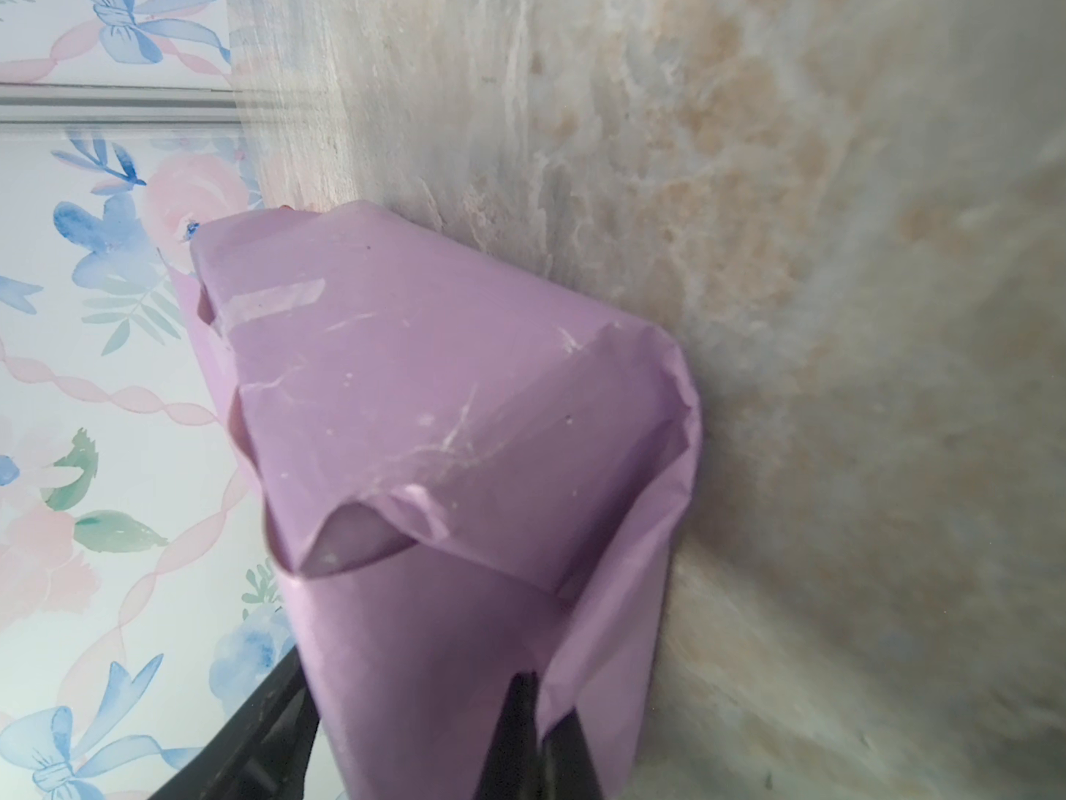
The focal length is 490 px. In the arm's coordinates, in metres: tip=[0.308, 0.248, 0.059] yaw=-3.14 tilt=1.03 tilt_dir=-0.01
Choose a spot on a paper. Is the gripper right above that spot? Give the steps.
Paper: at (464, 419)
Going straight down, the gripper lands at: (697, 603)
Error right in the picture ≈ -0.007 m
Error up in the picture ≈ 0.055 m
Picture right, in the arm's axes = (cos(yaw), sin(yaw)) = (cos(-3.14), sin(-3.14)) = (-1.000, -0.002)
Picture up, in the arm's axes = (-sin(yaw), cos(yaw)) = (0.002, -1.000)
Move = error right × picture right + error up × picture up = -0.007 × (-1.000, -0.002) + 0.055 × (0.002, -1.000) = (0.007, -0.055) m
Goal = tip + move = (0.308, 0.248) + (0.007, -0.055) = (0.315, 0.193) m
Length of the move = √(0.007² + (-0.055)²) = 0.055 m
Lined up (within 0.02 m)? 0.055 ≥ 0.02, so no
